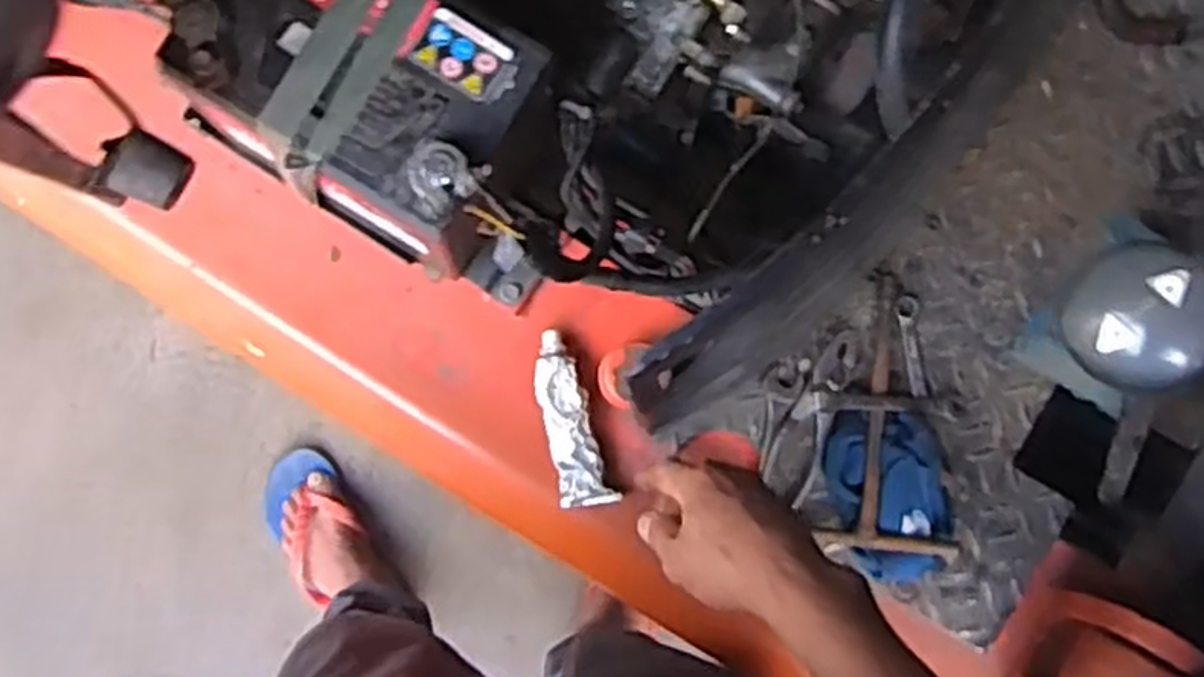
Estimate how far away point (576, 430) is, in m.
0.773
